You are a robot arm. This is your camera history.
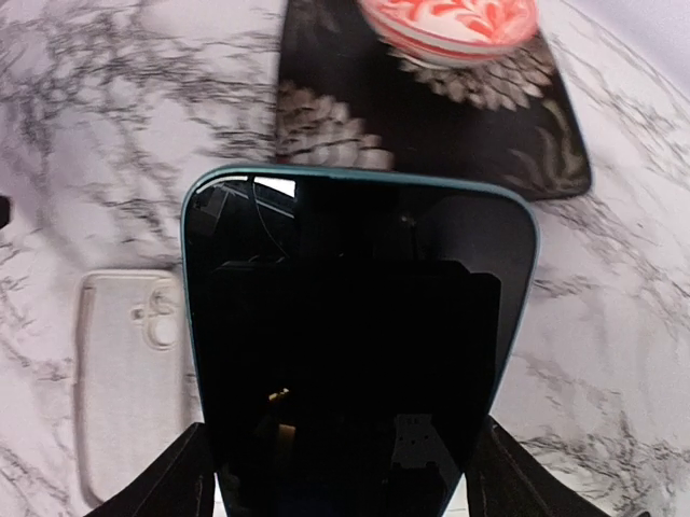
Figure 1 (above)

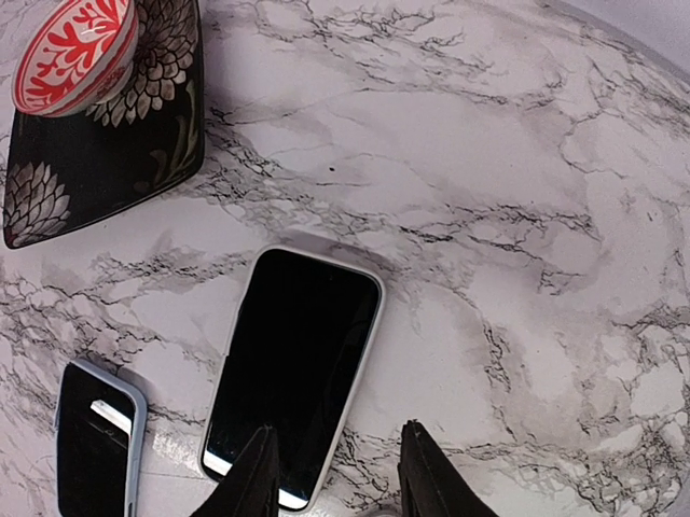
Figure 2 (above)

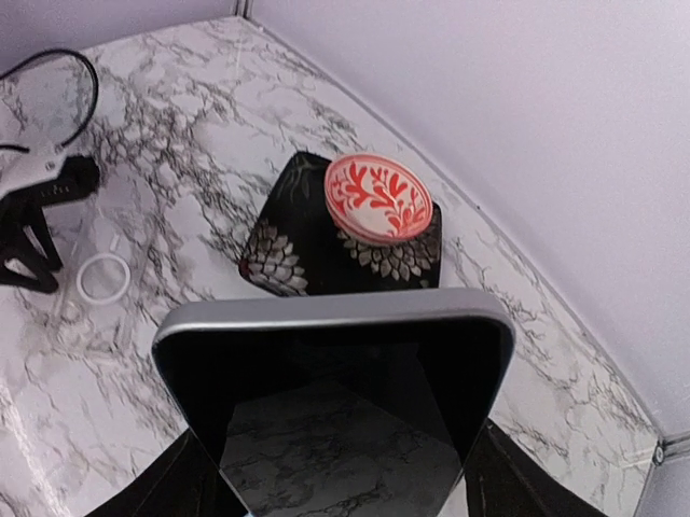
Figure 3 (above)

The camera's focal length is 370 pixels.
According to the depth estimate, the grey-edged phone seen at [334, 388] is three inches from the camera.
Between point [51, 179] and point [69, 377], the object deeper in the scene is point [69, 377].
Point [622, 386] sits sixteen inches from the camera.
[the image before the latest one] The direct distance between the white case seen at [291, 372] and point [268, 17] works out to ten inches.
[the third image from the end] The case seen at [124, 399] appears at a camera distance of seven inches.
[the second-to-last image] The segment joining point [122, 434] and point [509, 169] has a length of twelve inches.
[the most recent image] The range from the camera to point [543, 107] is fifteen inches.
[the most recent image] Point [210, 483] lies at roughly three inches from the camera.
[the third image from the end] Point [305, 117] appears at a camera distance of eight inches.
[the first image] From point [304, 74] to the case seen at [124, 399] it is nine inches.
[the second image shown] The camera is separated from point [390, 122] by nine inches.
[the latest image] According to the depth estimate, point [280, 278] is thirteen inches from the camera.
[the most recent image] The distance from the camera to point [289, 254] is fourteen inches.
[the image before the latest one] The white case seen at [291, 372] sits eight inches from the camera.
